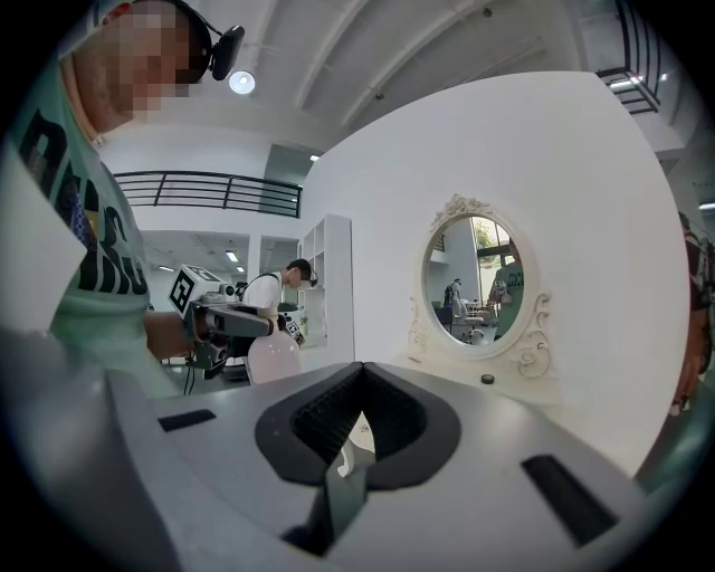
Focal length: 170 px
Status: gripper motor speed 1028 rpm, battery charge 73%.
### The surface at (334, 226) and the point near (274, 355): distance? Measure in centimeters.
roughly 141 centimeters

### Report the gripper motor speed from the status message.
1028 rpm

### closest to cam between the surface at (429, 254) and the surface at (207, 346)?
Should be the surface at (207, 346).

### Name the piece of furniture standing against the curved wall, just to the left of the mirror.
A tall white shelf unit

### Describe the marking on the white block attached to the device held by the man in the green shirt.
A black-and-white square marker

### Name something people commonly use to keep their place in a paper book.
A bookmark

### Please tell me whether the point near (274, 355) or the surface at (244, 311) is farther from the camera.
The surface at (244, 311) is further.

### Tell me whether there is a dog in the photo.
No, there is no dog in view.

